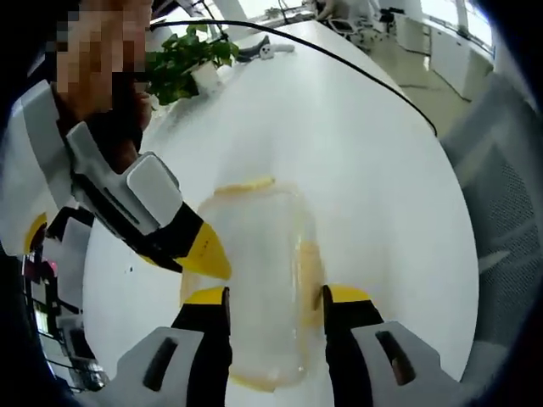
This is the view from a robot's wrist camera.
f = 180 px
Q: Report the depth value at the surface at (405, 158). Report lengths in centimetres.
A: 19.4 cm
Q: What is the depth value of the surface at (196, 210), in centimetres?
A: 27.5 cm
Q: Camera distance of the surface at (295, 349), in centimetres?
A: 14.4 cm
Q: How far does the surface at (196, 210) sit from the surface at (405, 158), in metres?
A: 0.325 m
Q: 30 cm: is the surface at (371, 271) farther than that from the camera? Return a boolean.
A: False
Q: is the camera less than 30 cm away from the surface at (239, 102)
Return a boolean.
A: False
